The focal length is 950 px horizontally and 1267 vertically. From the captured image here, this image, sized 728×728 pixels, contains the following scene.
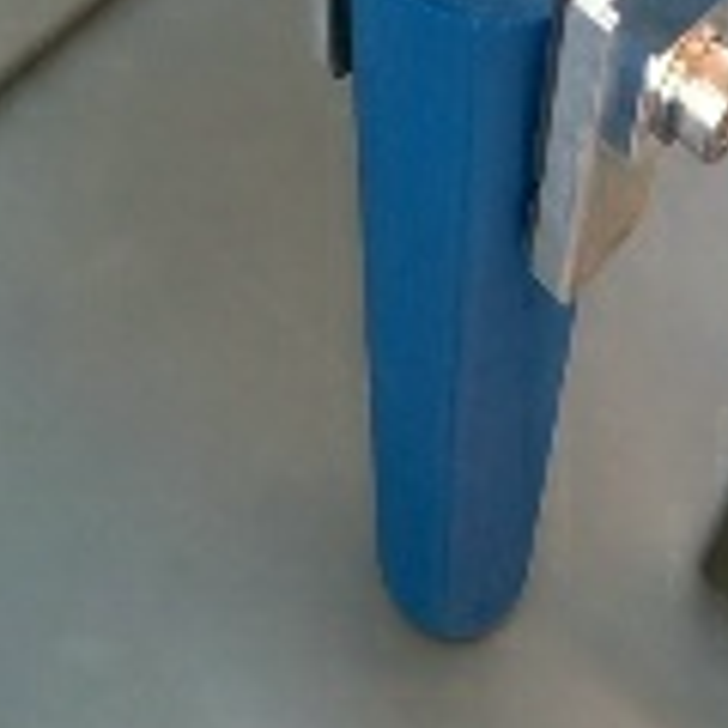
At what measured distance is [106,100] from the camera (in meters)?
0.329

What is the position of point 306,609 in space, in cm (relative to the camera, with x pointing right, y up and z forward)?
(-1.5, -4.7, 24.8)

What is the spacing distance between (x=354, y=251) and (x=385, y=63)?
0.535ft

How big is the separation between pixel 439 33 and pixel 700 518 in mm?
166

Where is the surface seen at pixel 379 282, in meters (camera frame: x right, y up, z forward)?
(0.003, 0.011, 0.168)

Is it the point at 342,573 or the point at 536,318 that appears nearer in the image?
the point at 536,318

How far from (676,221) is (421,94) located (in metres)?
0.189

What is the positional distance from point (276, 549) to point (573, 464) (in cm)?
8.3

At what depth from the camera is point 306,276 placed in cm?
29.4

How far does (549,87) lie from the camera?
0.124 meters

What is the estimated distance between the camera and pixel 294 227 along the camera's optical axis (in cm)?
30.2

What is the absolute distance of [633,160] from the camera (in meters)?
0.125

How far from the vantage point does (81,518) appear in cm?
26.2

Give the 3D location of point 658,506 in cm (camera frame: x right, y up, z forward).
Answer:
(8.0, -2.9, 25.6)

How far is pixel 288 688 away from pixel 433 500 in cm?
6.5

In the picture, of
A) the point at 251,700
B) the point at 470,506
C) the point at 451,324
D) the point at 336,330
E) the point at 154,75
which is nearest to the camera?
the point at 451,324

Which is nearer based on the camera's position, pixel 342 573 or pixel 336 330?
pixel 342 573

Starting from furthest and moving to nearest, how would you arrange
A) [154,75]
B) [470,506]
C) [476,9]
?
1. [154,75]
2. [470,506]
3. [476,9]

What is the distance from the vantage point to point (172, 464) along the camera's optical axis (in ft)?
0.879

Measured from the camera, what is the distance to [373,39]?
0.442ft

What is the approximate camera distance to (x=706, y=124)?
0.359 feet

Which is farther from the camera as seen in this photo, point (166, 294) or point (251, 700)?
point (166, 294)

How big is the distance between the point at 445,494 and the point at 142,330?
126mm
